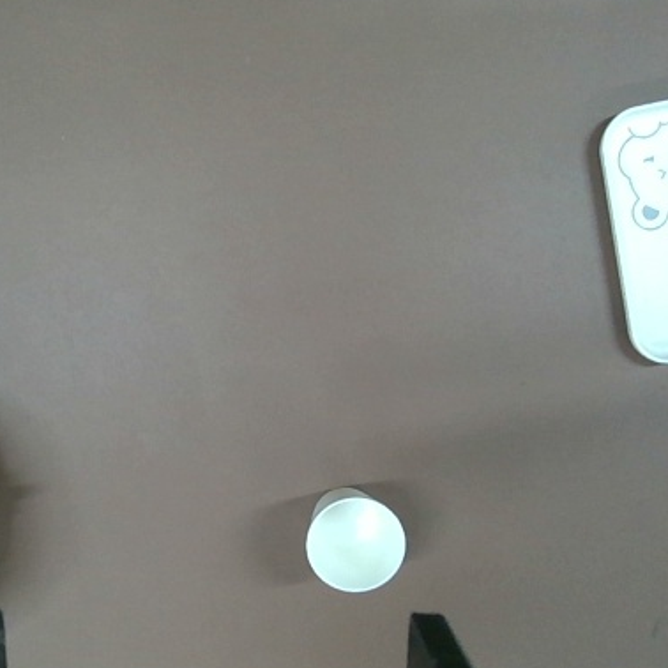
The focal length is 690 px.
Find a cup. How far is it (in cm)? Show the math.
Location: (356, 538)
Edge pixels: (310, 527), (403, 558)
Size in the image = √((403 − 310)² + (558 − 527)²) = 98 px
Actual size ≈ 7.5 cm
Distance = focal length × actual size ÷ size in the image = 690 × 7.5 ÷ 98 = 52.8 cm
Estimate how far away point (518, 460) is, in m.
0.612
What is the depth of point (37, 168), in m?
0.606
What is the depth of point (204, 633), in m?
0.635
